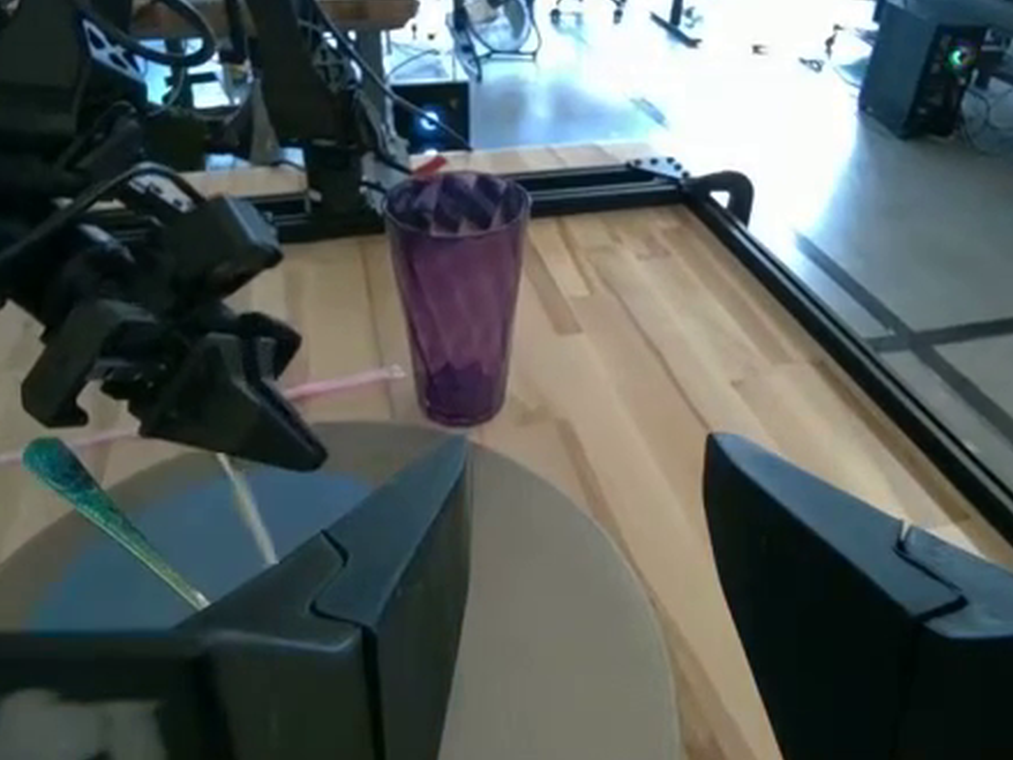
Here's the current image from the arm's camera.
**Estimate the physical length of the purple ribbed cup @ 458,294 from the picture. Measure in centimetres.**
17

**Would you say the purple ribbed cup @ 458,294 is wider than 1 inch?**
yes

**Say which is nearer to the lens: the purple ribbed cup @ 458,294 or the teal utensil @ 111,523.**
teal utensil

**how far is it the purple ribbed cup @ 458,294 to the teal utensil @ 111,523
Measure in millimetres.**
217

